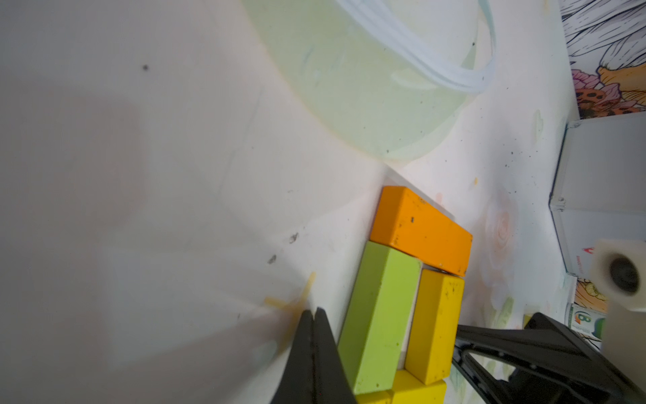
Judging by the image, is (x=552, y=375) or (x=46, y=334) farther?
(x=552, y=375)

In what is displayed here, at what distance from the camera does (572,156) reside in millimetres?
351

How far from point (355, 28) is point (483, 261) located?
21.2 centimetres

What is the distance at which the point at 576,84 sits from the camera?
1.335ft

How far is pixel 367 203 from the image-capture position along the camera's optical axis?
114 millimetres

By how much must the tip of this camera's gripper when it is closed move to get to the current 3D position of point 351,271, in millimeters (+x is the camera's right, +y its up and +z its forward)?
(17, 16, 16)

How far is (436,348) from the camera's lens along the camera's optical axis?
136mm

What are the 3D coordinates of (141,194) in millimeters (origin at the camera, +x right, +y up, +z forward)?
(-48, 0, 63)

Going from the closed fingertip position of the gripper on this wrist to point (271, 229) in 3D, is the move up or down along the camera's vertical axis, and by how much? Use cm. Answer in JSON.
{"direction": "up", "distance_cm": 3.9}

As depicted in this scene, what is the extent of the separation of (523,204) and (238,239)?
332 millimetres

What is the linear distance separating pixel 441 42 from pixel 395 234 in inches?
4.96

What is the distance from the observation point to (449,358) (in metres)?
0.145

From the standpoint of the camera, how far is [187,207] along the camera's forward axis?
0.069 m

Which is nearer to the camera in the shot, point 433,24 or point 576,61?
point 433,24

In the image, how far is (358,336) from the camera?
102 mm

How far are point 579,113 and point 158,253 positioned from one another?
69.3cm

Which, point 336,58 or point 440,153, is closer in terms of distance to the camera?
point 336,58

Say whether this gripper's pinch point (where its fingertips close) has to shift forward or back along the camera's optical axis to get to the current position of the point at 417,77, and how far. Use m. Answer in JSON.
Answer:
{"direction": "forward", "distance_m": 0.038}

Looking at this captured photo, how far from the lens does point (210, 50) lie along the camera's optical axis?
7.1cm

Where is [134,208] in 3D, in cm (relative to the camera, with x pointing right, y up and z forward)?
(-5.0, -0.3, 6.2)

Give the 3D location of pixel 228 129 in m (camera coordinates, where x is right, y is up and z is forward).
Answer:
(-0.029, 0.020, 0.075)

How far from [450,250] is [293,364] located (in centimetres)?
11.6

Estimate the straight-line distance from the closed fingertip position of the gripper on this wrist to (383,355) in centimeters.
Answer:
3.9

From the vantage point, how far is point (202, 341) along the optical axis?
0.074m

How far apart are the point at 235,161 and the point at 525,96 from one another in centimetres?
32.6

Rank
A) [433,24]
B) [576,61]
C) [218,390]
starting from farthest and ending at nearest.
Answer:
[576,61] → [433,24] → [218,390]

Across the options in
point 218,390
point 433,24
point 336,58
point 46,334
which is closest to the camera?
point 46,334
